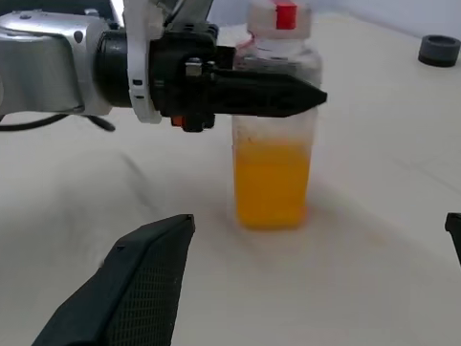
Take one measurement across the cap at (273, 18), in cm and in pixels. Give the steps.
Real size ~ 3.8 cm
Endpoints: (248, 18), (311, 18)
Apparent size = 311 - 248 = 63 px
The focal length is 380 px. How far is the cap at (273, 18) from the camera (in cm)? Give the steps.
Depth = focal length * real size / apparent size = 380 * 3.8 / 63 = 22.9 cm
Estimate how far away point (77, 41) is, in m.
0.225
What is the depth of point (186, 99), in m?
0.231
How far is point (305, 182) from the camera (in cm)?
28.5
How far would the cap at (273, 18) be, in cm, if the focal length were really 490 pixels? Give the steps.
Depth = focal length * real size / apparent size = 490 * 3.8 / 63 = 29.6 cm
